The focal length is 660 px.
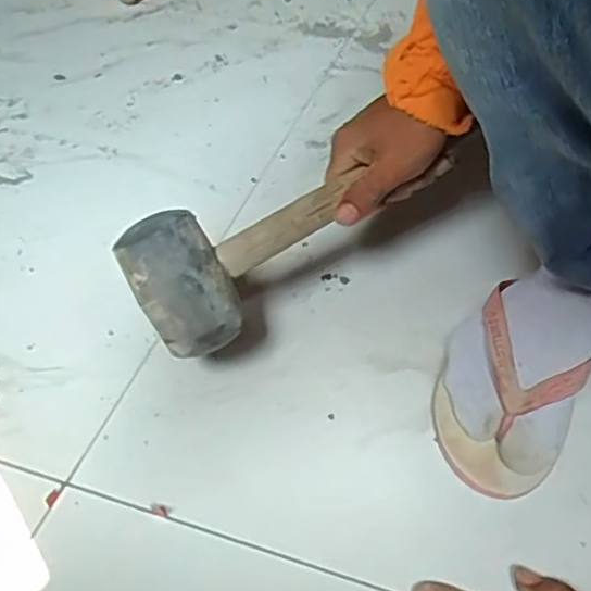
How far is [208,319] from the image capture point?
0.441 meters

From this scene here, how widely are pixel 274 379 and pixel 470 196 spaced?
0.267m

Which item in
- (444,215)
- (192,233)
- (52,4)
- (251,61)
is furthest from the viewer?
(52,4)

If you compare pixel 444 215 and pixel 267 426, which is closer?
pixel 267 426

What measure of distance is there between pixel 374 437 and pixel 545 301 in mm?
166

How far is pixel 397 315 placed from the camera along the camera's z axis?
0.541 m

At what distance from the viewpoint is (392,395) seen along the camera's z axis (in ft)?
1.605

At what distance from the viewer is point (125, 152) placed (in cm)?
70.5

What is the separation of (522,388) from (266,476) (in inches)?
7.30

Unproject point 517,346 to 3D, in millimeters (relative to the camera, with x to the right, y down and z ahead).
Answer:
(161, 36, 458)

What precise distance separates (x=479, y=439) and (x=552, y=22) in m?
0.289

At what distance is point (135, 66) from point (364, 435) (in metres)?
0.551

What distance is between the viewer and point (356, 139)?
0.458m

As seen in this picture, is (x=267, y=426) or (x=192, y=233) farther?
(x=267, y=426)

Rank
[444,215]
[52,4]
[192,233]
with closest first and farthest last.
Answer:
[192,233], [444,215], [52,4]

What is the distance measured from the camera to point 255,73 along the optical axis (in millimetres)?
783

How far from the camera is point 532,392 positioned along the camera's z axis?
0.431 m

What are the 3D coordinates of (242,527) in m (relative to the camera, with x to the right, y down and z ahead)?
(-0.032, 0.152, 0.441)

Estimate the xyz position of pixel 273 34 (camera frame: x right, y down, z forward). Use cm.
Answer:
(-2.4, -32.9, 83.8)

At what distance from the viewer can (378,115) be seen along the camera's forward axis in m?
0.450

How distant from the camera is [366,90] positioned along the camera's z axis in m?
0.738

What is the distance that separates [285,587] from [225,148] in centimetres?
43.8
